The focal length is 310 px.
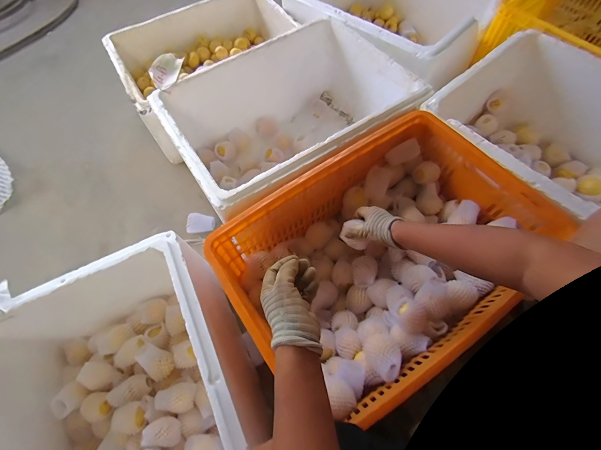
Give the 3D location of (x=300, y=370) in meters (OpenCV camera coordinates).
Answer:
(0.000, 0.163, 0.346)

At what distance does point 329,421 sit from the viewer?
350 millimetres

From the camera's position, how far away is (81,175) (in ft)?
3.507

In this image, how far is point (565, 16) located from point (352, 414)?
64.94 inches

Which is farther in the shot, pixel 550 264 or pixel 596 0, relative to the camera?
pixel 596 0

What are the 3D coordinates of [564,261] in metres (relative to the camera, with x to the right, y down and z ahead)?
(0.323, 0.044, 0.378)

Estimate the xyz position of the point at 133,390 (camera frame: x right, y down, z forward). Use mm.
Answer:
(-352, 350, 653)

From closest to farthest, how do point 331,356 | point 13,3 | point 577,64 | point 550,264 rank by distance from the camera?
point 550,264 < point 331,356 < point 577,64 < point 13,3

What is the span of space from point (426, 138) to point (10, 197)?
1.326 m

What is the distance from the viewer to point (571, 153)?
925 millimetres

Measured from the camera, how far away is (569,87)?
0.849 meters

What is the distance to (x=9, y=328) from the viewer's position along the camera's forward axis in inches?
25.55

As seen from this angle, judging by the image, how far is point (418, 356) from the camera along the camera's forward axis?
539mm

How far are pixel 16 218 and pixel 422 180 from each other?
1267 mm

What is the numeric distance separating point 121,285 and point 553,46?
132.6 centimetres

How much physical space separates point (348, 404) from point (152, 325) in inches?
19.79

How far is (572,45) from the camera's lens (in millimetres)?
813

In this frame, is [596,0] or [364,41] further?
[596,0]

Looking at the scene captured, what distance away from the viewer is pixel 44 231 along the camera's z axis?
1.012 m

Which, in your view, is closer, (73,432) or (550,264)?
(550,264)

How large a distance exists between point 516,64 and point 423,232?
69.1 cm

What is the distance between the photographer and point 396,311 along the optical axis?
57.5 cm

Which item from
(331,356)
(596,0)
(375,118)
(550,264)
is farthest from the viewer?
(596,0)
